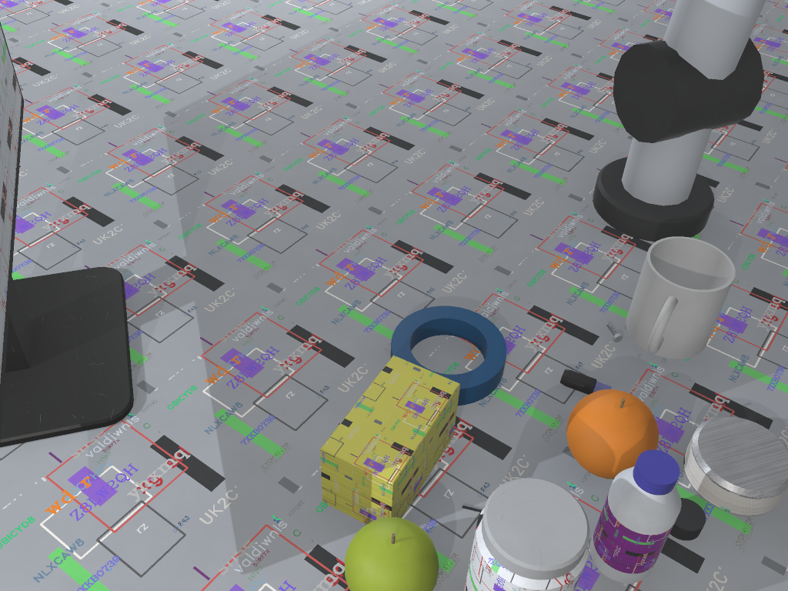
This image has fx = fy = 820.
Input: how big is the box at (x=388, y=442) lengthwise
Output: 13.7 centimeters
Input: Looking at the picture, what's the actual width of the mug at (x=676, y=302)?
Output: 8.1 centimeters
Input: In the real world, how long is the mug at (x=676, y=302)?
Output: 12.3 centimeters
Input: Give the depth of the box at (x=388, y=442) relative to the camera.
Output: 64.2 centimeters
Input: How far away from the viewer does the roll of tape at (x=464, y=329) sit?
Output: 82.5 centimeters
